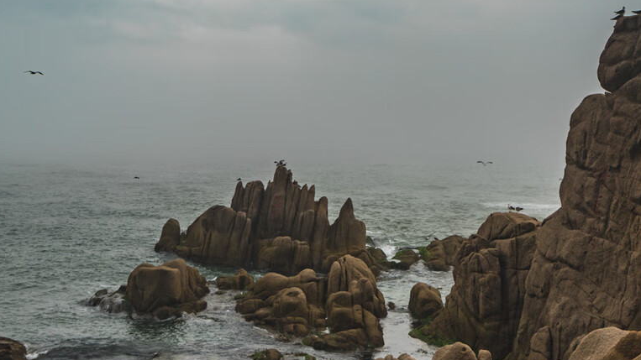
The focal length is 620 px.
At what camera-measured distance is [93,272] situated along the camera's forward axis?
62.7 m

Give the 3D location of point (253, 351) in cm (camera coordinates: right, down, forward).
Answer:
(-426, 1075, 3926)

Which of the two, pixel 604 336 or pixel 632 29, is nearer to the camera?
pixel 604 336

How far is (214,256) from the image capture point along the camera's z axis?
6676cm

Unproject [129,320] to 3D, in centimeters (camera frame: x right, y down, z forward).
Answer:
(-1442, 1058, 4670)

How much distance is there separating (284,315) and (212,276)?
1946 centimetres

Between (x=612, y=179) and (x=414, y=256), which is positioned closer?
(x=612, y=179)

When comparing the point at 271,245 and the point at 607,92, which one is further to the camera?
the point at 271,245

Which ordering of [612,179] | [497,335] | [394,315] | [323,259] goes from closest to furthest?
1. [612,179]
2. [497,335]
3. [394,315]
4. [323,259]

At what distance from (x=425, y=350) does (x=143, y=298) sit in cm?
2197

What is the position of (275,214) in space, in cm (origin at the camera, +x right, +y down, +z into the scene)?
(-506, 386, 6973)

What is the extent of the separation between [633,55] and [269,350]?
25.2 meters

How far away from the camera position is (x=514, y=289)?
35566mm

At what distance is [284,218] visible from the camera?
69.5 m

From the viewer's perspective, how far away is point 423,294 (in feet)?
152

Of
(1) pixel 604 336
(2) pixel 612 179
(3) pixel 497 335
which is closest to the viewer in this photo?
(1) pixel 604 336

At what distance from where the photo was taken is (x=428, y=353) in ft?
123

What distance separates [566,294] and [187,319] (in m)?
27.7

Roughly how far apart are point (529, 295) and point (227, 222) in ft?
134

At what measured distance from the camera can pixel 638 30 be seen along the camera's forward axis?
29106mm

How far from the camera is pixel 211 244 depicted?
67145 mm

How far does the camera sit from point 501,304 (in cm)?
3568

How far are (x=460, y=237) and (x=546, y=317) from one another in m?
39.7
